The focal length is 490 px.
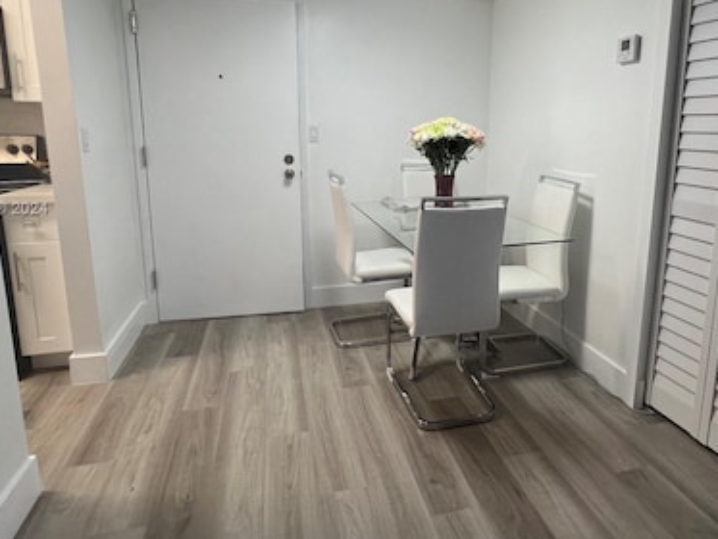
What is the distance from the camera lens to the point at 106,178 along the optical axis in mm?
2609

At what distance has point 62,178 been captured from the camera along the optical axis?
7.46 feet

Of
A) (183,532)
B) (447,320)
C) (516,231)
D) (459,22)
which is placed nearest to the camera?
(183,532)

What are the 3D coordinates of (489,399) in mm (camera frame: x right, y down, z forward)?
(615, 577, 2290)

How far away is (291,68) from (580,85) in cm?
168

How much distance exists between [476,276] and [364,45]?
1.80 meters

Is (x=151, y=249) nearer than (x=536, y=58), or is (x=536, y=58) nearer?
(x=536, y=58)

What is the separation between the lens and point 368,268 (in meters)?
2.76

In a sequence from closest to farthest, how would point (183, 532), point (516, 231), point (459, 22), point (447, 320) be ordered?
point (183, 532) → point (447, 320) → point (516, 231) → point (459, 22)

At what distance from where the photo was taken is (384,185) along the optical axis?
10.8ft

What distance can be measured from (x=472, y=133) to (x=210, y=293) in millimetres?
1941

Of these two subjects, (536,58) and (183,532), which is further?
(536,58)

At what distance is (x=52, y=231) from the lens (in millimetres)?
2469

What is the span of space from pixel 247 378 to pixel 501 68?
2.39 meters

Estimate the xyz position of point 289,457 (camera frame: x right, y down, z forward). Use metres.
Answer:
(-0.24, 0.68, 2.00)

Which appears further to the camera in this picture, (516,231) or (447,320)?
(516,231)

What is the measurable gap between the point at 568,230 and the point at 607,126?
0.53 metres

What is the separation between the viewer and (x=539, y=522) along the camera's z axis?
1.63m

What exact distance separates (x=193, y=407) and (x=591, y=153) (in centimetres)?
218

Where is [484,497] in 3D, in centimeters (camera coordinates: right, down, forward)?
(44, 76, 174)

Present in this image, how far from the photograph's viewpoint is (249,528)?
1.70m

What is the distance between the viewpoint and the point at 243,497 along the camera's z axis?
1.82 metres

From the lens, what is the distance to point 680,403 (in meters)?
1.95
